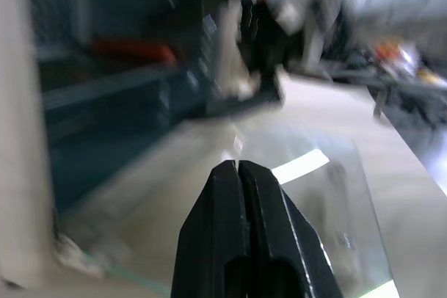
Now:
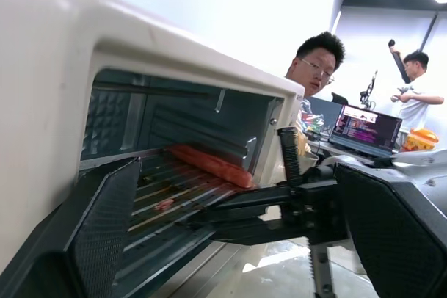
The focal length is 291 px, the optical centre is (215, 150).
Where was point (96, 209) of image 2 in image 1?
on the gripper
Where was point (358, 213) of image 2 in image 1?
on the gripper
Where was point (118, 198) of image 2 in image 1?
on the gripper
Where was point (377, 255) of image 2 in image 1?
on the gripper
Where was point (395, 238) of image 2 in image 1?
on the gripper
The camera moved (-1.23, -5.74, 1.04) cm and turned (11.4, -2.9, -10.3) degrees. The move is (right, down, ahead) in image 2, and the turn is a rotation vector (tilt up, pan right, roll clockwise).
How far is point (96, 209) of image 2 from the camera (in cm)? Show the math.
In image 1: it moves with the camera, so can't triangulate
Depth: about 6.9 cm
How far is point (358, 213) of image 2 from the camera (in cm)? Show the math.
In image 1: it moves with the camera, so can't triangulate
Depth: about 8.6 cm
